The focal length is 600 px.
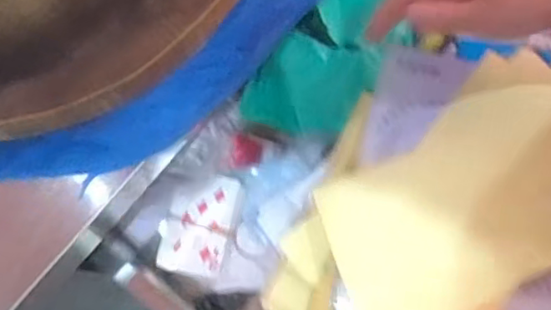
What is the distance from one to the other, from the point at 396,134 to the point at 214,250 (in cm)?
19.3

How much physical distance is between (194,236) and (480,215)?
0.816 feet

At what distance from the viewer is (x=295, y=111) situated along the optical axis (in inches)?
21.45

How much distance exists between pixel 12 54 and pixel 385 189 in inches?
11.17

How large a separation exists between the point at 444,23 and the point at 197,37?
0.171m

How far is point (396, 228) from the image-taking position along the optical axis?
472 mm

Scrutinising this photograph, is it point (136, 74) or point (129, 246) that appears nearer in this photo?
point (136, 74)

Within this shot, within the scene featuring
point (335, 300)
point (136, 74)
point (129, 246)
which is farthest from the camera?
point (129, 246)

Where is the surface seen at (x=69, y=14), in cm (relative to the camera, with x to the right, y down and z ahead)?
(-13.6, -9.4, 40.6)

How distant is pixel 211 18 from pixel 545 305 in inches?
12.22

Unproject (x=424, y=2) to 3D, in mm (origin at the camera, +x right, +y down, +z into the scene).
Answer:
(101, -103, 391)

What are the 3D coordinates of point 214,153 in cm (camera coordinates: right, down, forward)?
(-5.1, -0.3, 53.0)

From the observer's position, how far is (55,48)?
39.9 cm

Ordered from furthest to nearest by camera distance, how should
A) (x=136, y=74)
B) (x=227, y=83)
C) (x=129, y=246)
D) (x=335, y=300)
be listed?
1. (x=129, y=246)
2. (x=335, y=300)
3. (x=227, y=83)
4. (x=136, y=74)

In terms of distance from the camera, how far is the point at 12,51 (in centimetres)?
40.0

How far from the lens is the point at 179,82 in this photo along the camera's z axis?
0.428 meters

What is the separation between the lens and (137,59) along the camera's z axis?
40.2cm

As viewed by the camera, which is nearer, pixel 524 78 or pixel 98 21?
pixel 98 21

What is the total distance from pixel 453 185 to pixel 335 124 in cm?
12.4

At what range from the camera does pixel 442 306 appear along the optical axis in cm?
45.4

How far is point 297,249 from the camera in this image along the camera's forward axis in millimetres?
515

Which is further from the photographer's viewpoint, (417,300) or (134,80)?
(417,300)

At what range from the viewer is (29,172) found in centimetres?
43.1
